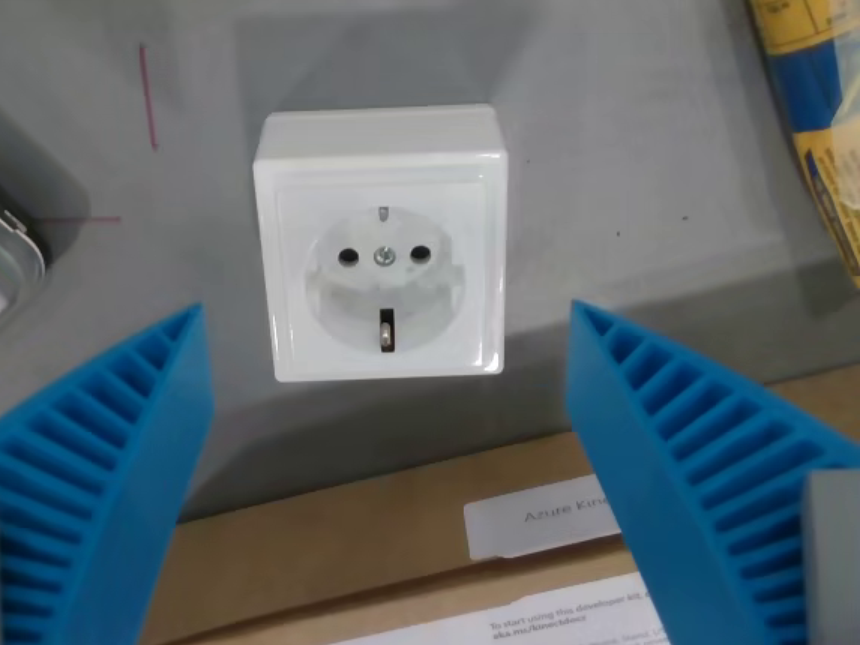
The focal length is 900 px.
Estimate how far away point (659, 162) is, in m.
0.264
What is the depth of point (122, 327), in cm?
28.6
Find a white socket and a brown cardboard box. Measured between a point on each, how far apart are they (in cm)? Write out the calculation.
White socket: pixel (381, 203), depth ≈ 21.7 cm
Brown cardboard box: pixel (360, 558), depth ≈ 27.0 cm
Difference across the image ≈ 9.9 cm
Depth difference = 27.0 - 21.7 = 5.3 cm
Distance = √(difference across the image² + depth difference²) = √(9.9² + 5.3²) = 11.2 cm
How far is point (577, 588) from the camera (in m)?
0.255
